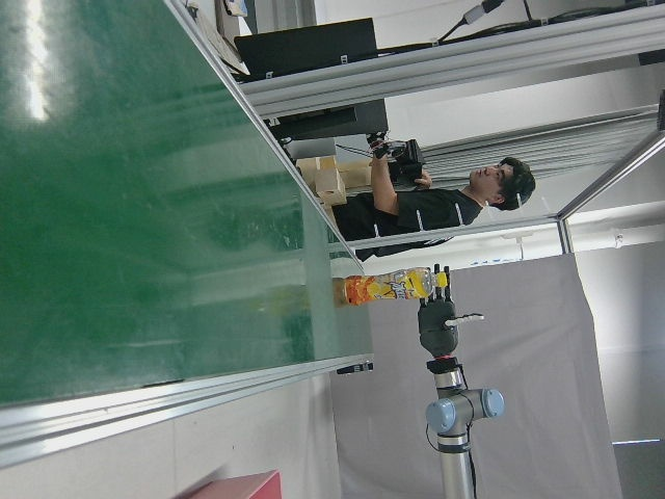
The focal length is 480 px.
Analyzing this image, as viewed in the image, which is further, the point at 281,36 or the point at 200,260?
the point at 281,36

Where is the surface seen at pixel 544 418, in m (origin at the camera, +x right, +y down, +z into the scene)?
(0.699, 0.561, 1.586)

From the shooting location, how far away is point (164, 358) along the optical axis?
0.826 ft

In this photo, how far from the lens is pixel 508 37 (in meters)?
0.657

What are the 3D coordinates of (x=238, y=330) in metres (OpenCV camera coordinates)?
(-0.073, 0.062, 0.366)

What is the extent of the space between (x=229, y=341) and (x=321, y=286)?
0.435m

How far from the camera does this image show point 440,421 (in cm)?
116.5

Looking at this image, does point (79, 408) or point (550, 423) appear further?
point (550, 423)

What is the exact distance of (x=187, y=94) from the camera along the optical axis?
1.071 feet

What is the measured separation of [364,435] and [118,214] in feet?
5.307

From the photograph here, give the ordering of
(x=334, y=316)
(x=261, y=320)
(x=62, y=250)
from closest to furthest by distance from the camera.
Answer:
(x=62, y=250) < (x=261, y=320) < (x=334, y=316)

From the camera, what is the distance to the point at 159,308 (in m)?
0.252

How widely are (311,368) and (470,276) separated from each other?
1227mm

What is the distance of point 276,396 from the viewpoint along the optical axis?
3.605 ft

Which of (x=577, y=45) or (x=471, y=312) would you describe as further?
(x=471, y=312)

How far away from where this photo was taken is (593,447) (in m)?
1.546

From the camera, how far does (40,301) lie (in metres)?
0.171

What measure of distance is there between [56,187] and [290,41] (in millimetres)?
993

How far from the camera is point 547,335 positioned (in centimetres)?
163.7

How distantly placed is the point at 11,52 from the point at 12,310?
3.67 inches

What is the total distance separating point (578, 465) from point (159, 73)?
68.43 inches

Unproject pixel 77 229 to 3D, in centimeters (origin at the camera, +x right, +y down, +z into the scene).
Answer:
(-10.4, -0.8, 19.4)

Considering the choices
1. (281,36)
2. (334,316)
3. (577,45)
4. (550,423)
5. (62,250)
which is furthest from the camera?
(550,423)
